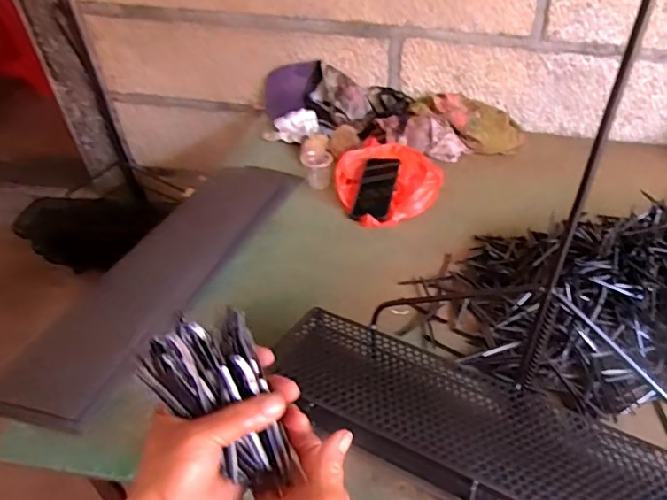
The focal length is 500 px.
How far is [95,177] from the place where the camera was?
1.579m

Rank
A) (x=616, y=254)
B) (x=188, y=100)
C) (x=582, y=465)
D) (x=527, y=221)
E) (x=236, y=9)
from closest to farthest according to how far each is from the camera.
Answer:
(x=582, y=465), (x=616, y=254), (x=527, y=221), (x=236, y=9), (x=188, y=100)

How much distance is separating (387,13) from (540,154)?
0.481m

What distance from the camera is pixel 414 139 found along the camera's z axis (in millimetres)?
1139

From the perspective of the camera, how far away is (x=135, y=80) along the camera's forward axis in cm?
142.6

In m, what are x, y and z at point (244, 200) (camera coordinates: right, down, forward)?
(-0.159, -0.090, 1.020)

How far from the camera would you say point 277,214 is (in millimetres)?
1007

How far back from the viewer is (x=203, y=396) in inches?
12.79

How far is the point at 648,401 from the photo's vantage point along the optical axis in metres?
0.610

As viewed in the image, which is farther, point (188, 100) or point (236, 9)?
point (188, 100)

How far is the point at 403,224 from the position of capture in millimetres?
969

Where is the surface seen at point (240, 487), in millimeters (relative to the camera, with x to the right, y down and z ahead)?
(-58, 155, 329)

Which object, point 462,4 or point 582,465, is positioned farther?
point 462,4

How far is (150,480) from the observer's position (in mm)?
295

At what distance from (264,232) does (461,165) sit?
0.474 metres

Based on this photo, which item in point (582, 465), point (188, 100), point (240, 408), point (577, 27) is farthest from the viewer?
point (188, 100)

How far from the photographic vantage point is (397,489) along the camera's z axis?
22.38 inches

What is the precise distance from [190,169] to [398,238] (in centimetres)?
81.7

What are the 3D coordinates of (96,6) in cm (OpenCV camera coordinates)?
(-52.7, -55.4, 132.9)

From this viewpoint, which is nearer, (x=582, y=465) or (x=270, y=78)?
(x=582, y=465)

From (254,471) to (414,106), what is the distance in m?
1.056

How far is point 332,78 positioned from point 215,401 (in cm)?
107.5

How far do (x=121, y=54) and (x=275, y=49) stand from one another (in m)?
0.392
